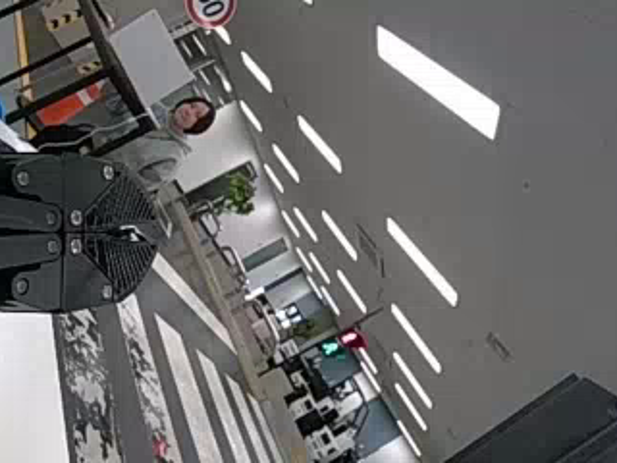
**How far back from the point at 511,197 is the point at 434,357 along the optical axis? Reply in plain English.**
Roughly 10.7 feet farther from the camera.

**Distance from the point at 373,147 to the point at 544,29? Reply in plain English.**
Roughly 8.2 feet in a straight line.

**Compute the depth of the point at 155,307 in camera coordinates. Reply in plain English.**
That's 12.8 feet.

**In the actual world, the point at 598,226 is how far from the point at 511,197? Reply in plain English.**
roughly 2.0 feet

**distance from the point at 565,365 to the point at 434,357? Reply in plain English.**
They're about 9.9 feet apart.

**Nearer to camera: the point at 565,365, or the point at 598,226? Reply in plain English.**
I'd say the point at 598,226.

